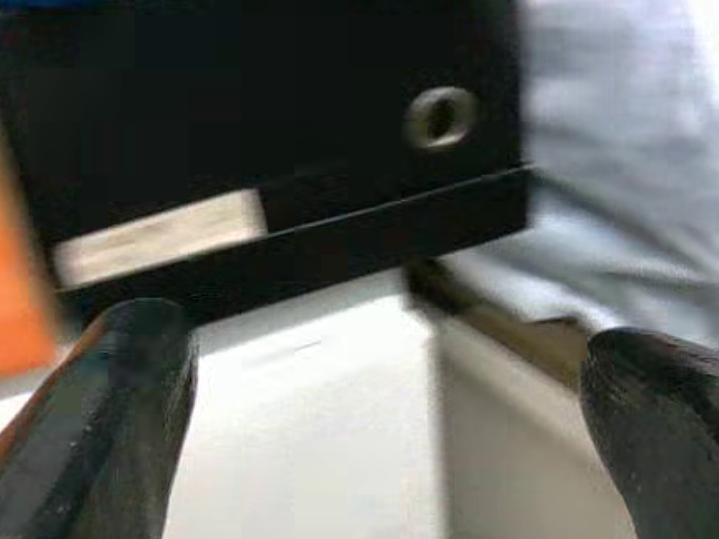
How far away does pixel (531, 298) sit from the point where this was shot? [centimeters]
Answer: Somewhere near 37.2 centimeters.
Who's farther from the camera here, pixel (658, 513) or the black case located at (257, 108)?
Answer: the black case located at (257, 108)
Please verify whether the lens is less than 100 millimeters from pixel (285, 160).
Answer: no
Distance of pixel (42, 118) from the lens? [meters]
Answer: Close to 0.222 meters.
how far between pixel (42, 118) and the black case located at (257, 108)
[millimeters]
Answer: ~71 millimeters
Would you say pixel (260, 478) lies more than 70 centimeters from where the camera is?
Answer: no
